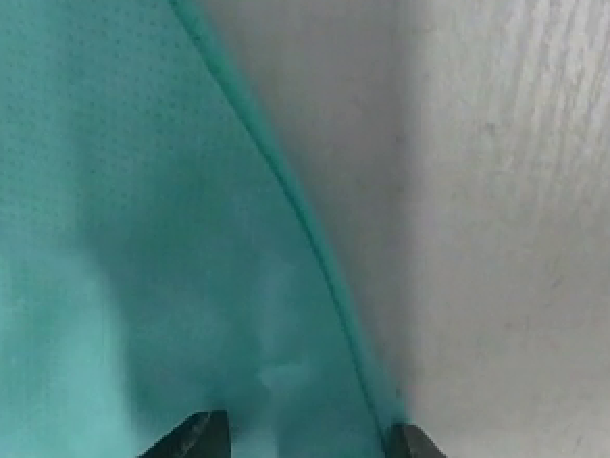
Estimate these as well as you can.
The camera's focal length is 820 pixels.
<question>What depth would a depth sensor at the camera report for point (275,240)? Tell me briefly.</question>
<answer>Maybe 128 mm.</answer>
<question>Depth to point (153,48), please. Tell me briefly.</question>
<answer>115 mm, roughly.</answer>
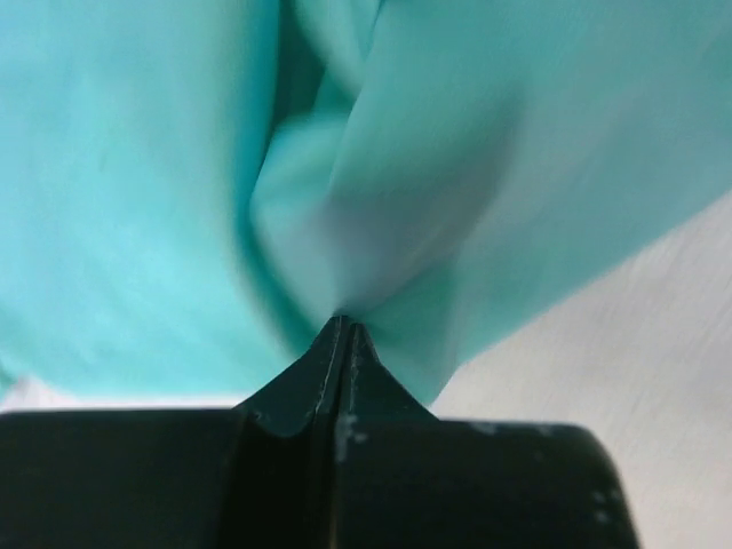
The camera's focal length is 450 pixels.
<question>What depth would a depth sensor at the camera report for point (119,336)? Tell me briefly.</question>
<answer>Maybe 240 mm.</answer>
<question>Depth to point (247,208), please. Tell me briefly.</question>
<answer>171 mm, roughly.</answer>
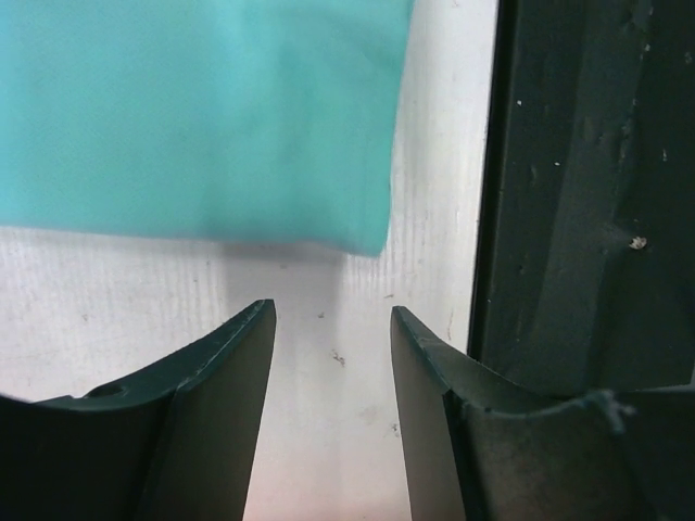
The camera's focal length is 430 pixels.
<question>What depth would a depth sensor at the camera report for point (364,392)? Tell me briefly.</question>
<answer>Maybe 213 mm.</answer>
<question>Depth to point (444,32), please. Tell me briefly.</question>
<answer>173 mm, roughly.</answer>
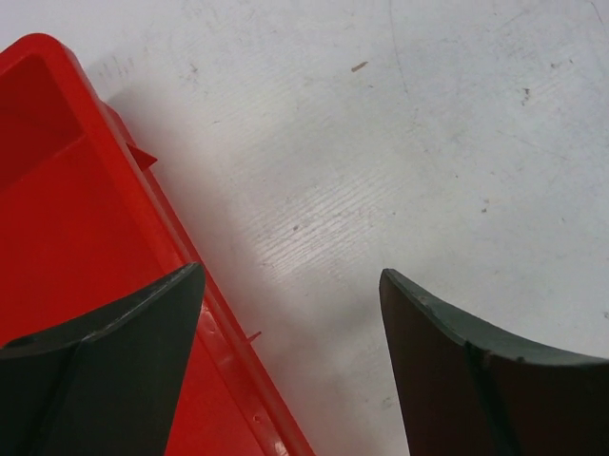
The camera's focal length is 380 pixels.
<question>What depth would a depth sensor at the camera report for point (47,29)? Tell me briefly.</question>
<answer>Maybe 308 mm.</answer>
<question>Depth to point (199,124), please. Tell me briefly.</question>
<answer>280 mm, roughly.</answer>
